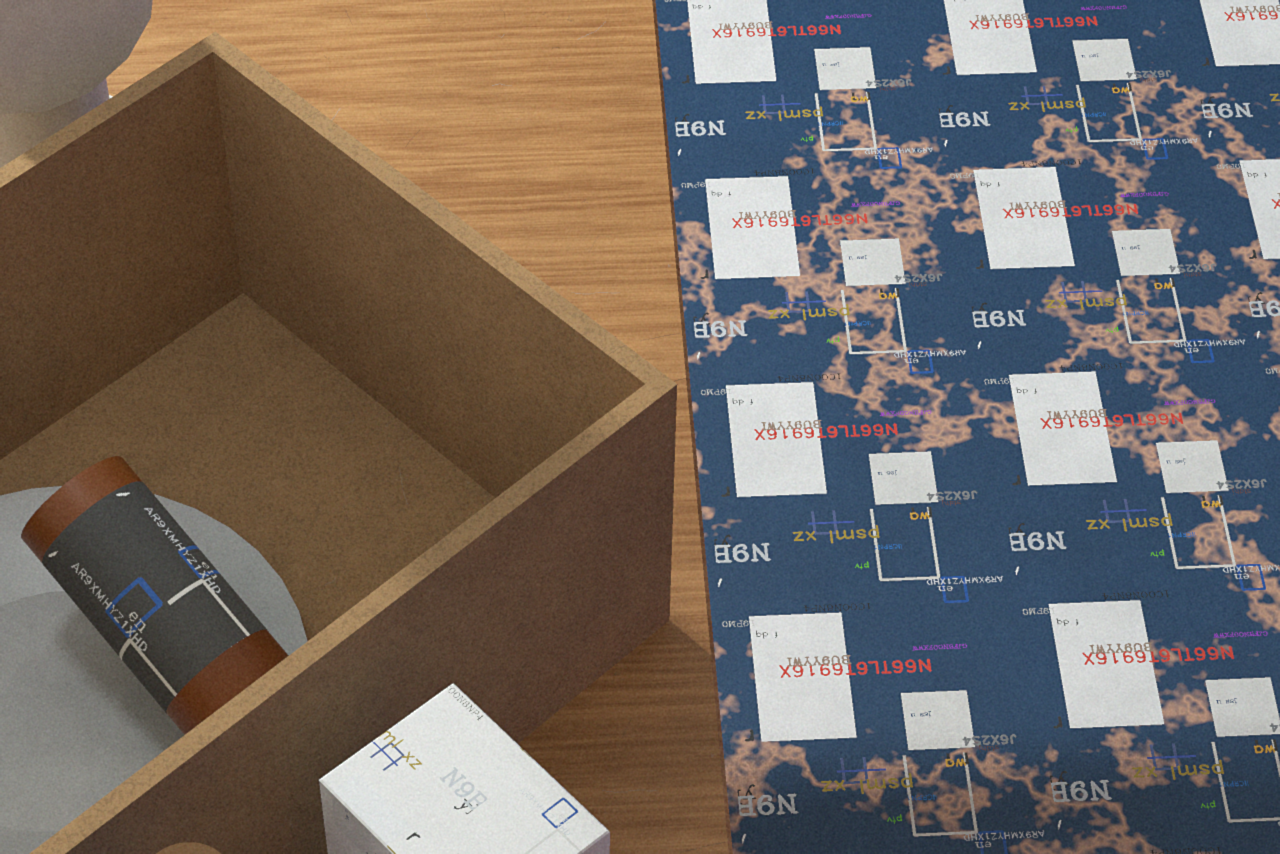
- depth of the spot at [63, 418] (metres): 1.55
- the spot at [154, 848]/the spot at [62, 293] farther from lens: spot at [62, 293]
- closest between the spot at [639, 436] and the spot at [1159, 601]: spot at [639, 436]
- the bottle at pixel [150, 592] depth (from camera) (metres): 1.38
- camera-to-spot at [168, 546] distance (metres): 1.39
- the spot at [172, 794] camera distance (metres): 1.24
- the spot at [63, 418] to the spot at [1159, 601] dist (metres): 1.00
